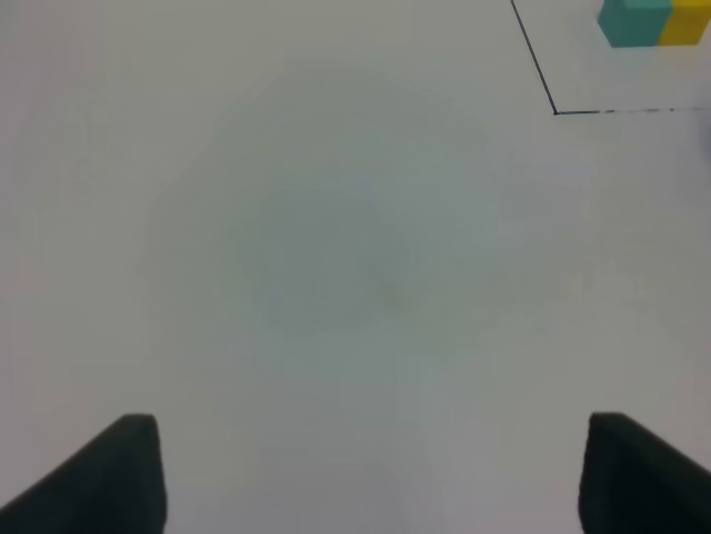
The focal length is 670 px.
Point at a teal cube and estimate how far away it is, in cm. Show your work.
Location: (630, 22)
Endpoints: (599, 23), (666, 23)
Size in pixels = 666 - 599 = 67 px
True size ≈ 5.5 cm
Distance = focal length · true size / size in pixels = 670 · 5.5 / 67 = 55.0 cm
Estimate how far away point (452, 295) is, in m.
0.423
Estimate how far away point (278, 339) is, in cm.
39.8
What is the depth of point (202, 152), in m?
0.488
